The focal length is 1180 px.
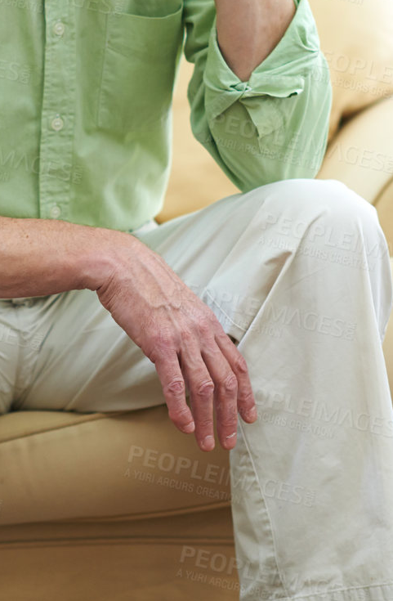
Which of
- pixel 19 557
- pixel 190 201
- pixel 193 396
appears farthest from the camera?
pixel 190 201

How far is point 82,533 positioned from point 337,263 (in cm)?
41

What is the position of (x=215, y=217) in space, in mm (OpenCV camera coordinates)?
(18, -80, 1144)

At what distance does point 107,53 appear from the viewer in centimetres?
122

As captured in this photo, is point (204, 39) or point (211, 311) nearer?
point (211, 311)

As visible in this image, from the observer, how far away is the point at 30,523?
1.20 m

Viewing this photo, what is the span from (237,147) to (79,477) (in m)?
0.36

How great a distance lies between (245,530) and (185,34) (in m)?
0.55

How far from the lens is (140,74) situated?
4.07 feet

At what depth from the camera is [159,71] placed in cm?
126

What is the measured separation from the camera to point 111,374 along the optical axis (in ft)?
3.71

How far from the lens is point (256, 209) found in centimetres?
109

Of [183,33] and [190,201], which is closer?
[183,33]

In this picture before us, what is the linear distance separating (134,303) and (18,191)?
25 cm

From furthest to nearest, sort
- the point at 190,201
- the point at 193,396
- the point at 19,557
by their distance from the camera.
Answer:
the point at 190,201, the point at 19,557, the point at 193,396

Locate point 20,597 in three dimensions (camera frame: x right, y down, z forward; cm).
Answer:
(-18, 31, 123)

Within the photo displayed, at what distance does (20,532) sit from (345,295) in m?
0.43

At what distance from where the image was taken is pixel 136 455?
1.13 metres

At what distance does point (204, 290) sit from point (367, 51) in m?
0.64

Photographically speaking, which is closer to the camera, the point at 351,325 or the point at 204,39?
the point at 351,325

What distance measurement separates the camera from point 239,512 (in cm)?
107

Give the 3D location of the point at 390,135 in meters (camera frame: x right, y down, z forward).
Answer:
(0.23, -0.20, 1.43)

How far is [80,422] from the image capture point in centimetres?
114
